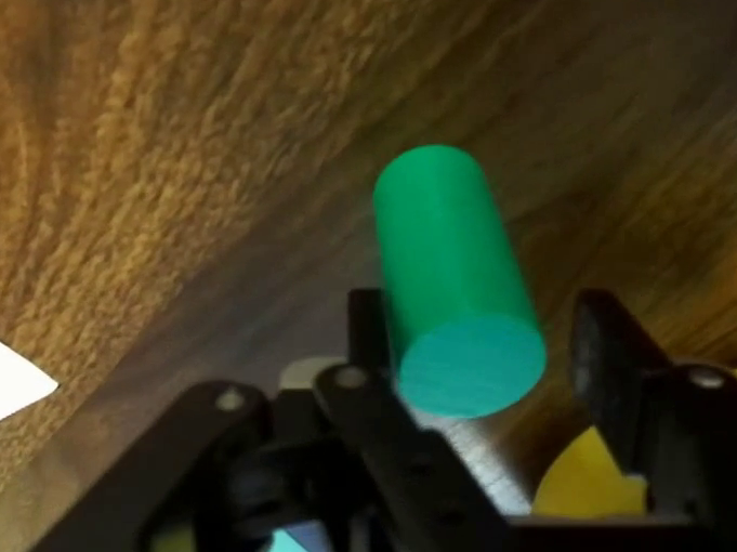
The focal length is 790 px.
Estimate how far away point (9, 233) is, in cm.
19.8
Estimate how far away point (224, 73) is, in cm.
17.3
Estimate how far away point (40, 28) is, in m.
0.165
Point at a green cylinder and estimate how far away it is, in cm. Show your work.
Position in the image: (453, 254)
Endpoints: (385, 293), (519, 270)
Size in pixels = √((519 - 385)² + (293 - 270)²) = 136 px
Actual size ≈ 2.6 cm
Distance = focal length · actual size / size in pixels = 790 · 2.6 / 136 = 15.1 cm
